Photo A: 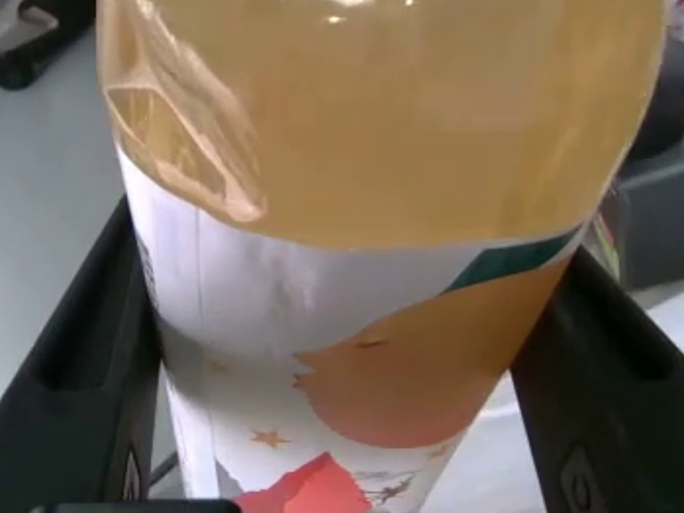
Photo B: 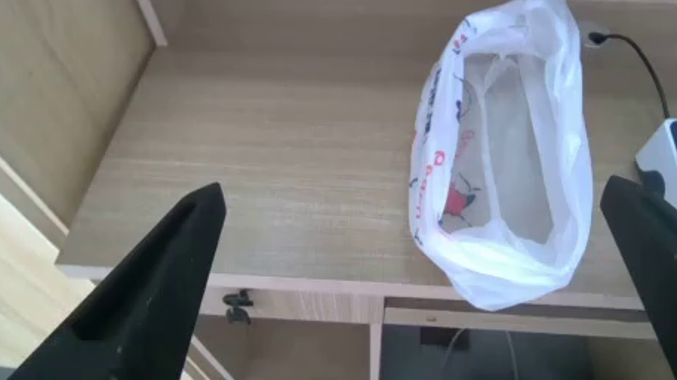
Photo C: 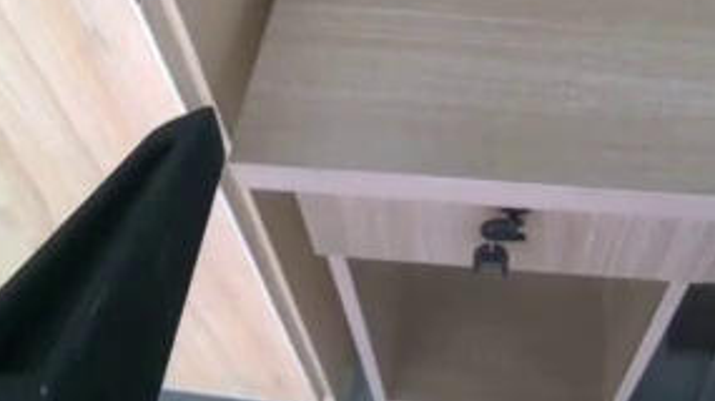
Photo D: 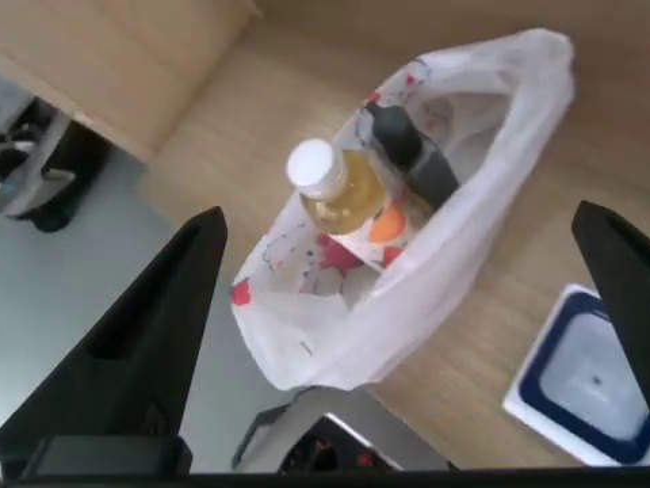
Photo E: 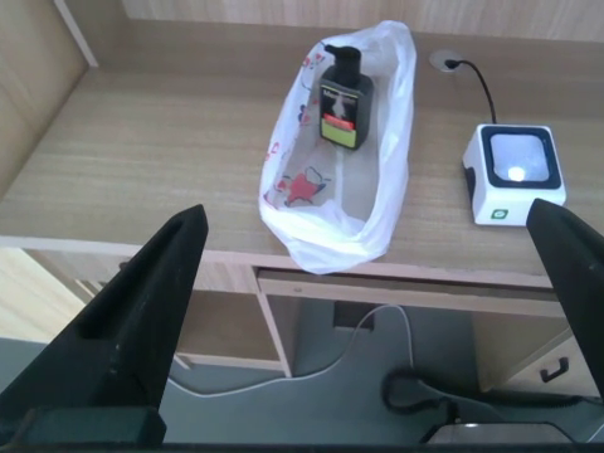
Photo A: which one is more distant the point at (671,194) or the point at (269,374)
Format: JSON {"answer": "point at (671,194)"}
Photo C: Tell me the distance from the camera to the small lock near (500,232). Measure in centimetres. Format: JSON {"answer_cm": 52.8}
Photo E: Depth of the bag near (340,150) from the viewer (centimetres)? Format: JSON {"answer_cm": 57.1}
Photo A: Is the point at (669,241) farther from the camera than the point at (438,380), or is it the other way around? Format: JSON {"answer": "point at (669,241)"}
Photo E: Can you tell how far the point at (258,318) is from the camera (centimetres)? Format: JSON {"answer_cm": 106.5}
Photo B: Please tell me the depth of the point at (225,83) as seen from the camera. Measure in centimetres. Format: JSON {"answer_cm": 62.3}
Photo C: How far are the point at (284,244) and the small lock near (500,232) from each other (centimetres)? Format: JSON {"answer_cm": 27.6}
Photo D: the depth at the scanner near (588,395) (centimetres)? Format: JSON {"answer_cm": 28.2}
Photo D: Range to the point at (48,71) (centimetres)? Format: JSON {"answer_cm": 57.9}
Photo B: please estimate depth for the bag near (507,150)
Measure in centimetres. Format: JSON {"answer_cm": 54.0}
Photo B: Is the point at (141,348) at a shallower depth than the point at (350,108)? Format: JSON {"answer": true}
